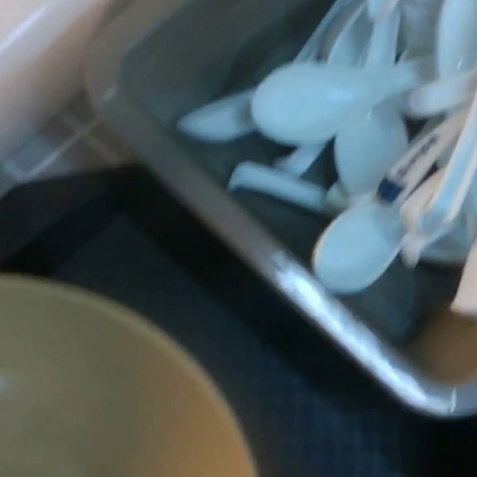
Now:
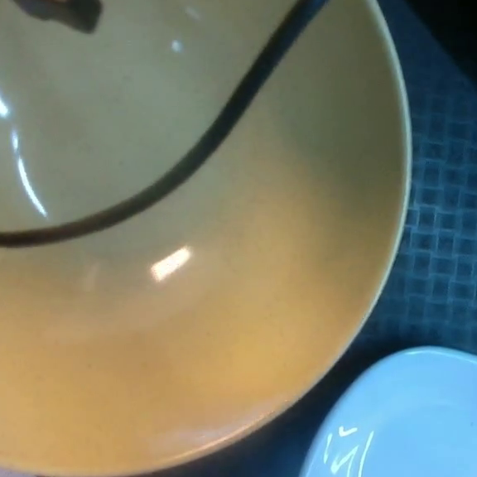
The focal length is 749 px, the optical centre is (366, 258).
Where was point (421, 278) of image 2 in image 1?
out of view
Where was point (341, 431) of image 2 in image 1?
out of view
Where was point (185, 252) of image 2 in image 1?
out of view
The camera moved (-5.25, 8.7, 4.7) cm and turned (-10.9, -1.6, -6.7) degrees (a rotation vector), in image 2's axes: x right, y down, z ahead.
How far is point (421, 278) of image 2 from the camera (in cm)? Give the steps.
Match in image 1: out of view, so can't triangulate
Depth: about 36.0 cm
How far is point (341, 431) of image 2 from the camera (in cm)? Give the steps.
Match in image 1: out of view, so can't triangulate
Depth: about 33.1 cm
